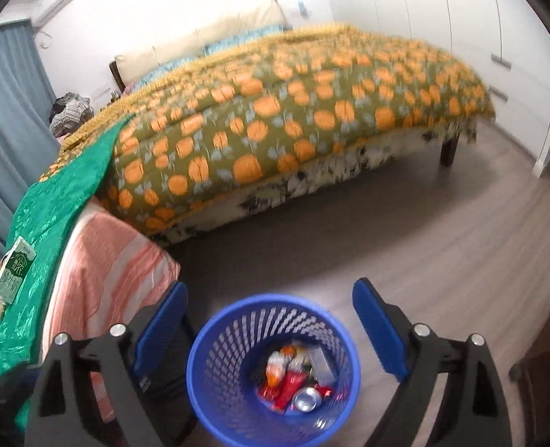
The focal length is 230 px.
Q: is the spot at pixel (296,241) closer than 10 in to the camera
Format: JSON
A: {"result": false}
Q: What's farther from the viewpoint: the spot at pixel (352,112) or the spot at pixel (191,330)? Format: JSON
A: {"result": "spot at pixel (191,330)"}
Q: Between the spot at pixel (296,241) and the spot at pixel (139,97), what's the distance? [inches] Format: JSON
A: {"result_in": 38.7}
